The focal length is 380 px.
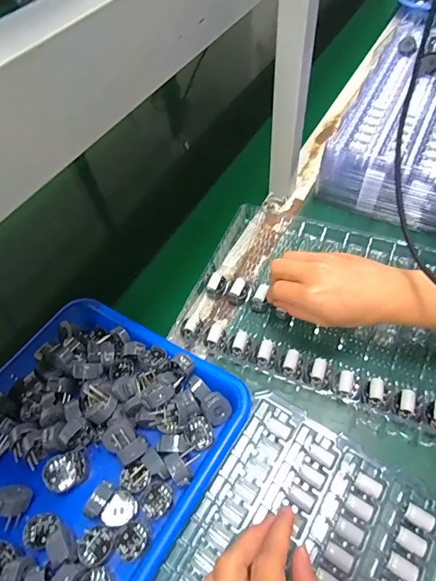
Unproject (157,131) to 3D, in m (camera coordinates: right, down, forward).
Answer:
(-0.150, -0.398, 0.953)

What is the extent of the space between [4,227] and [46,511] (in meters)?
0.59

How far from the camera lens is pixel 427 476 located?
0.33 meters

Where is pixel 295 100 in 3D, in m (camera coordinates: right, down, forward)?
(0.087, -0.211, 0.419)

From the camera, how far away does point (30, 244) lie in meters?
0.77

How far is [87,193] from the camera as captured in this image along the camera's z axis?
0.79 metres

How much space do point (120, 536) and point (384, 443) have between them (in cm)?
24.2

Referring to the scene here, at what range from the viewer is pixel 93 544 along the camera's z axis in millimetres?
300

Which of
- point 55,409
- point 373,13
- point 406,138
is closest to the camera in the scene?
point 55,409

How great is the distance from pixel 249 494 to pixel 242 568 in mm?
103

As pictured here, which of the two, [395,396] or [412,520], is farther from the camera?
[395,396]

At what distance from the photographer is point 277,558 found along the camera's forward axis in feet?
0.69

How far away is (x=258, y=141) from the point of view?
50.9 cm

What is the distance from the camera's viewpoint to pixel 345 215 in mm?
527

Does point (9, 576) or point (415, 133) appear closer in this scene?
point (9, 576)

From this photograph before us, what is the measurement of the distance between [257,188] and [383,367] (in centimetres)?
29.7

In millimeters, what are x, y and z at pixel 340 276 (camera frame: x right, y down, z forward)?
(112, -13, 340)

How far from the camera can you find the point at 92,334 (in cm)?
42.7

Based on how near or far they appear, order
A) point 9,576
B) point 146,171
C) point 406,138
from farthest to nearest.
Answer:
point 146,171, point 406,138, point 9,576

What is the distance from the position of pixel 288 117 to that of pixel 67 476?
1.417 ft

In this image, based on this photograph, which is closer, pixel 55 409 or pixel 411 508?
pixel 411 508

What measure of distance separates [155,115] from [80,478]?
841 millimetres

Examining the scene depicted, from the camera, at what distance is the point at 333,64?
4.533ft
